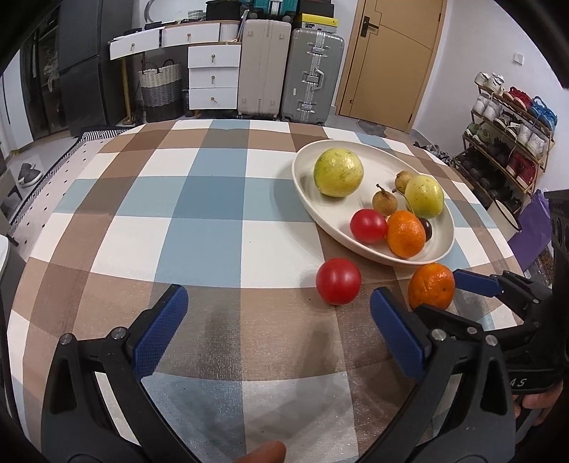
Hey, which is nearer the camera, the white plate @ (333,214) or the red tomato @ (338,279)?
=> the red tomato
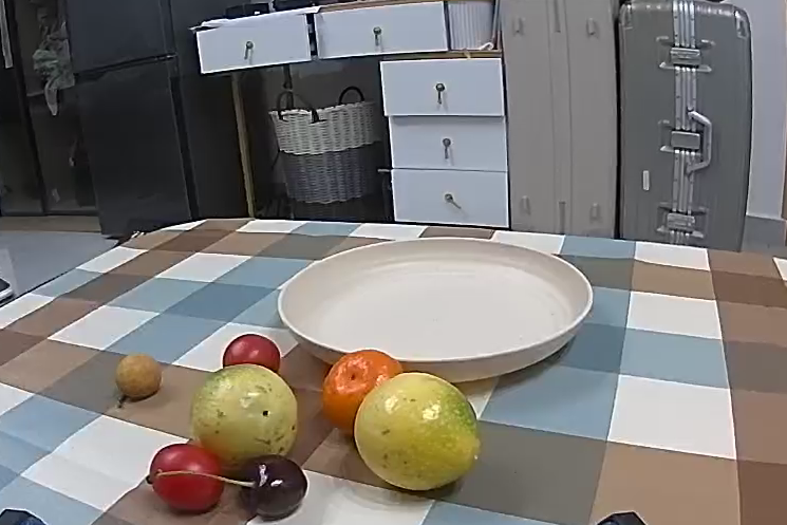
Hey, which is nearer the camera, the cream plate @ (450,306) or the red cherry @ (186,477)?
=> the red cherry
